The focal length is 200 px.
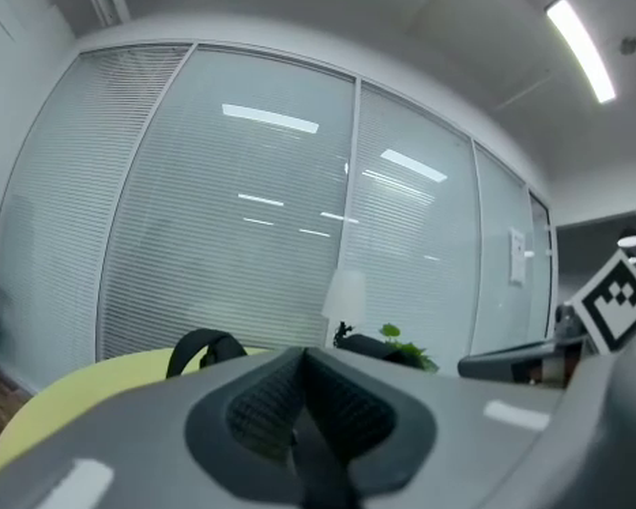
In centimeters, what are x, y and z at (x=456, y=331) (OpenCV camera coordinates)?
(92.5, 51.1, 120.8)

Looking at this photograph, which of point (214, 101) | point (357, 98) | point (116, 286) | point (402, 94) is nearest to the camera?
point (116, 286)

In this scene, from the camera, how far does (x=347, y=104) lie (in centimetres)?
109.1

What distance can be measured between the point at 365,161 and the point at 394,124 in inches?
16.72

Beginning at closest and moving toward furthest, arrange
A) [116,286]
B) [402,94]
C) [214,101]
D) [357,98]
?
[116,286], [214,101], [357,98], [402,94]

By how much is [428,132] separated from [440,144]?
0.131m

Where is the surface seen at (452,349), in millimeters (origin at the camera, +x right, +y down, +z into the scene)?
(899, 626, 1191)

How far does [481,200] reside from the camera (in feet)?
4.560

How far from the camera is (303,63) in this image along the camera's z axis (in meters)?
1.030

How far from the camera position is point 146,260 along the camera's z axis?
715 mm

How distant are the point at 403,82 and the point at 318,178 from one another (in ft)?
4.044

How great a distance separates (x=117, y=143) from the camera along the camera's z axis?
0.680m

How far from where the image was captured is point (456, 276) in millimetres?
1232

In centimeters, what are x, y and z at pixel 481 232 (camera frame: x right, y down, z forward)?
(123.9, -15.7, 135.3)

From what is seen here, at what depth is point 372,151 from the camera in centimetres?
110.2

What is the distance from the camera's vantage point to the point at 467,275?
127.1 cm

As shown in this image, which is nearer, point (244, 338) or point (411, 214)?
point (244, 338)

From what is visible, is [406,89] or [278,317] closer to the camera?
[278,317]

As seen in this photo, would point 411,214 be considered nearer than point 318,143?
No

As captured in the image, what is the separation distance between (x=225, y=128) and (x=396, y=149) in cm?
100.6

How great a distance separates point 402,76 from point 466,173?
92.2cm

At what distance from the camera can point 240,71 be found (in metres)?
0.907

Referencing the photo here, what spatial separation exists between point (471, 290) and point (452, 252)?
33.4 centimetres
